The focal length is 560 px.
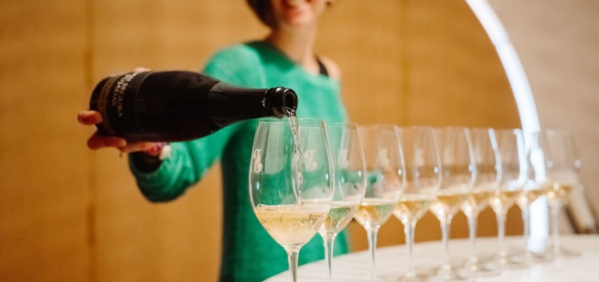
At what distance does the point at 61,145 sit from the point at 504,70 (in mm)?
3018

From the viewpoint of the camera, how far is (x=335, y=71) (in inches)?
96.2

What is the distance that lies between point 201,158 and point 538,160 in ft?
2.82

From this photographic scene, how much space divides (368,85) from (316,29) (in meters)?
0.50

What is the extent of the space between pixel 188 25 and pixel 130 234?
0.83 meters

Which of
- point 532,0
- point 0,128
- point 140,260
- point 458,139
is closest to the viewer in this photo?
point 458,139

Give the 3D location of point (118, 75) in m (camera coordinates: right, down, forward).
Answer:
(-0.34, -0.12, 1.05)

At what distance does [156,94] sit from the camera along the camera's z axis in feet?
3.37

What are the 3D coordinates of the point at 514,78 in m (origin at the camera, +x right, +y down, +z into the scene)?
(1.49, -0.43, 3.90)

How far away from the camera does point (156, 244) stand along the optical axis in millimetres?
2184

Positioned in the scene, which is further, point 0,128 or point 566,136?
point 0,128

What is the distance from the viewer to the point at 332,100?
2014mm

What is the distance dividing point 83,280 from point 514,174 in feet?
4.95

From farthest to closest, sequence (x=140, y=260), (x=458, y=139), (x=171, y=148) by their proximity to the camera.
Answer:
1. (x=140, y=260)
2. (x=171, y=148)
3. (x=458, y=139)

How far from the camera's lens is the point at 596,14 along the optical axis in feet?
12.2

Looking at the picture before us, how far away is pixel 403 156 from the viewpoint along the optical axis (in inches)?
37.4

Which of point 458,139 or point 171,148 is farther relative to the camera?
point 171,148

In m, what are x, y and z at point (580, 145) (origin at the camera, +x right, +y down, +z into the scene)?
(1.89, 0.03, 3.77)

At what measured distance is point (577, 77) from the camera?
12.4ft

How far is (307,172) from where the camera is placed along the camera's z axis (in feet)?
2.29

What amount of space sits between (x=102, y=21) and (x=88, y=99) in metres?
0.28

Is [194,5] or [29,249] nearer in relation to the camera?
[29,249]

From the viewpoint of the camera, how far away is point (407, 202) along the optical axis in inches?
38.9
